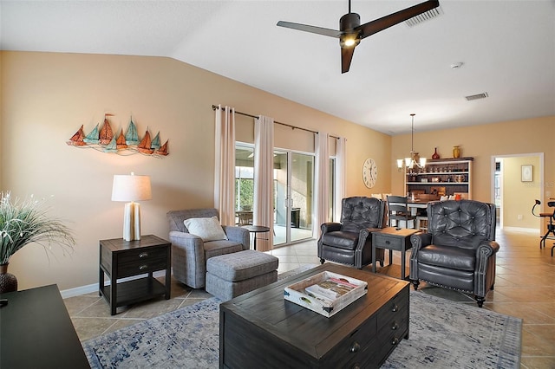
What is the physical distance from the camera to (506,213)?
8438mm

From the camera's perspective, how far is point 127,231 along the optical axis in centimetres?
308

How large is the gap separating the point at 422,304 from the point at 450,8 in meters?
3.08

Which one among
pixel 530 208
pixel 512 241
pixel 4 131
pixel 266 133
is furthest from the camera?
pixel 530 208

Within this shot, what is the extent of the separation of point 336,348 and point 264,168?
149 inches

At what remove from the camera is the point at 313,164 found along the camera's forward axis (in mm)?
6367

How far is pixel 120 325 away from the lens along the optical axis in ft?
8.11

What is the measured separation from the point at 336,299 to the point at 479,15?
3.19 metres

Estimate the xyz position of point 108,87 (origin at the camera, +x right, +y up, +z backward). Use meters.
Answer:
(-2.08, 1.21, -3.35)

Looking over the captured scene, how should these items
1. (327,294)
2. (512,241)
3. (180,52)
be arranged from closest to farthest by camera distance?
(327,294) → (180,52) → (512,241)

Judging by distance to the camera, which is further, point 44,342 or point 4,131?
point 4,131

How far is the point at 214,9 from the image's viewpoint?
108 inches

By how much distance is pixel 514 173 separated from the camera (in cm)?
837

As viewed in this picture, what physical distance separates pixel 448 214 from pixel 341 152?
3.44 metres

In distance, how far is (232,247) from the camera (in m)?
3.41

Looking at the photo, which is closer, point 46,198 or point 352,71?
point 46,198

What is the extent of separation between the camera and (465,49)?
348cm

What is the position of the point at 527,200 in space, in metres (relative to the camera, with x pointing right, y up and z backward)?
(7.45, -0.48, -8.06)

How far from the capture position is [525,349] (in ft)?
7.07

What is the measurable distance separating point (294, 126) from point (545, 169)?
21.2ft

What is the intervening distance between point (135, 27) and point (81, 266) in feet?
9.13

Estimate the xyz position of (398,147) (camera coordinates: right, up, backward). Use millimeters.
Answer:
(4098, 1249, -9172)
